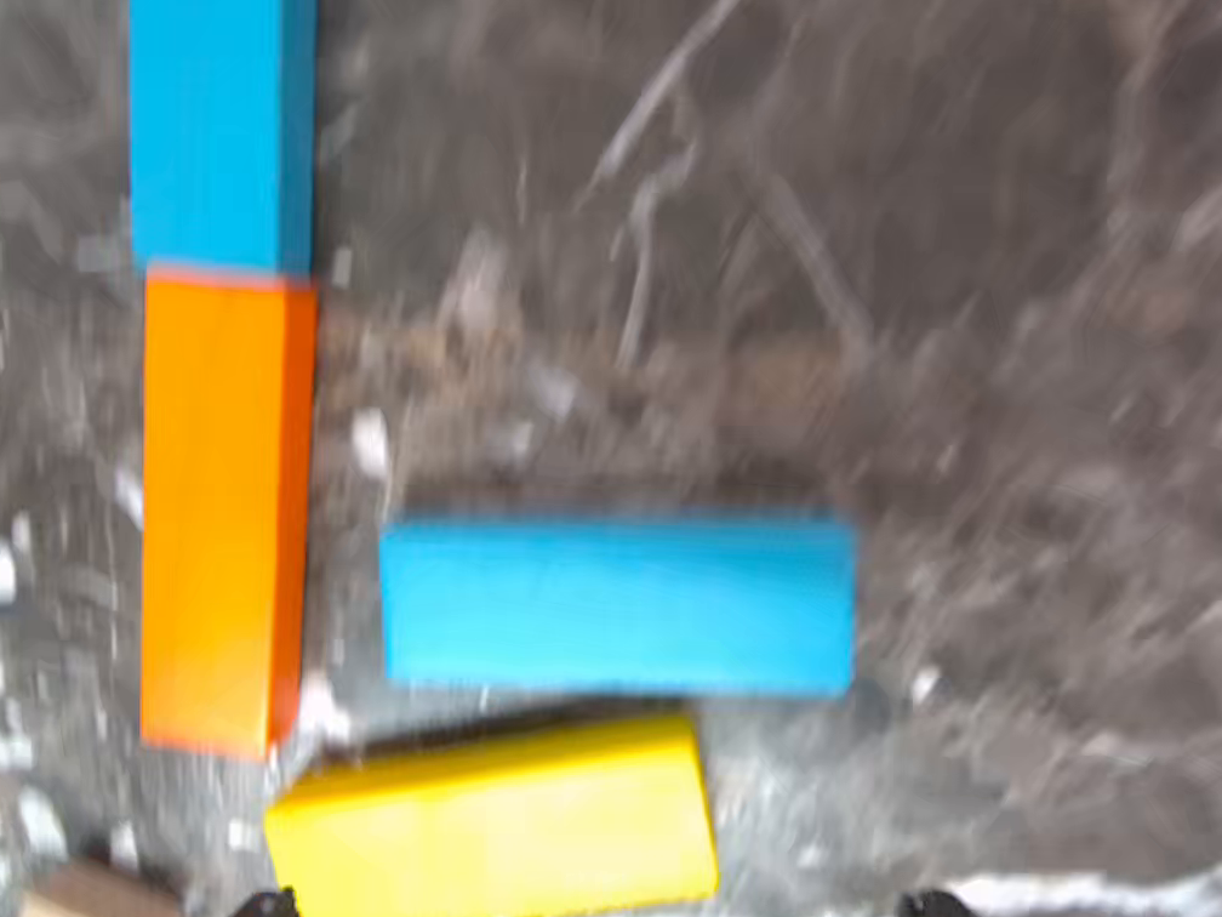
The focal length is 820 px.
Input: Ignore everything else; how wide is the orange block at [227, 335] in centimetres? A rough figure will do. Answer in a sentence.
Output: To fit around the orange block at [227, 335], the fingers should spread 3 cm.
Input: Jaw opening for the teal blue block at [518, 603] in centimetres? A rough figure will do. Answer in a sentence.
Output: The span of the teal blue block at [518, 603] from edge to edge is 3 cm.
Input: Could you estimate how far the teal blue block at [518, 603] is from the camera in centimetres? A rough figure will do. Answer in a sentence.
Output: The camera is separated from the teal blue block at [518, 603] by 16 cm.
